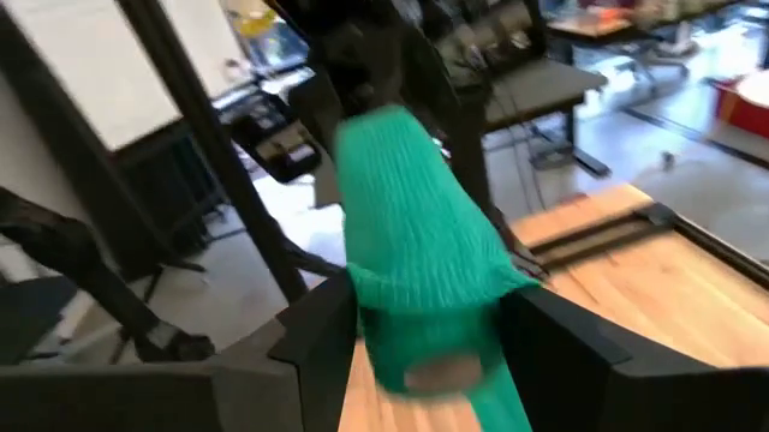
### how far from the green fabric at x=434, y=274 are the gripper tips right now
I'd put it at 15 mm.

